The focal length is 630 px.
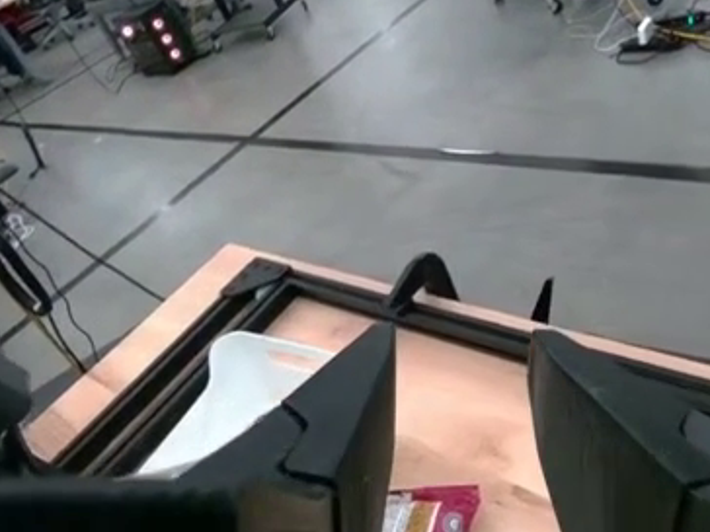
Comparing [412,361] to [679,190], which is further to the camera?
[679,190]

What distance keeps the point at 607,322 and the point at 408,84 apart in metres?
1.97

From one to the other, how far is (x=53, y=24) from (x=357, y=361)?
247.47 inches

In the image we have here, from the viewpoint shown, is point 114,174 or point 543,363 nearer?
point 543,363

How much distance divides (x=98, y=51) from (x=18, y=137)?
3.937ft

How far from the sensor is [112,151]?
385.6 centimetres

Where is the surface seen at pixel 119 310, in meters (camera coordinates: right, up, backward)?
(-0.866, -0.165, -2.428)

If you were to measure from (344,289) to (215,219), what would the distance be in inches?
86.96

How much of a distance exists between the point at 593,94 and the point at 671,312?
1292 millimetres

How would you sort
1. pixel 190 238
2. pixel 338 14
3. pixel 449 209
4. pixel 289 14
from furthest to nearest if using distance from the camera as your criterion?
pixel 289 14 → pixel 338 14 → pixel 190 238 → pixel 449 209

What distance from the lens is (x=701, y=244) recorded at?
1.72m

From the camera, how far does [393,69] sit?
135.74 inches

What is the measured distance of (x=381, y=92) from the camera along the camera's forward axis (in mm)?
3241

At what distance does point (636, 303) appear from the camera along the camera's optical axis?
1.64 metres

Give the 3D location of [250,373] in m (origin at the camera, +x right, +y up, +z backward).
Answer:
(-0.086, -0.089, -0.539)

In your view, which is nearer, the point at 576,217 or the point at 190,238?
the point at 576,217

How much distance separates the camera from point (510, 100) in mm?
2746

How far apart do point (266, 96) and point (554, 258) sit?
232.9 cm

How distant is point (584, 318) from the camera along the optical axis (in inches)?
65.37

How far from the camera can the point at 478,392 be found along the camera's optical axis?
50.3 cm

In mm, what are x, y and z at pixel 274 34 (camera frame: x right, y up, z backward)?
(-586, 1700, -4646)

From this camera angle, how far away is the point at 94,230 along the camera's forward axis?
306.9 centimetres

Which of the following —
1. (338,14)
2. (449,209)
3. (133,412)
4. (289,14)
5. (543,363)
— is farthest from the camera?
(289,14)
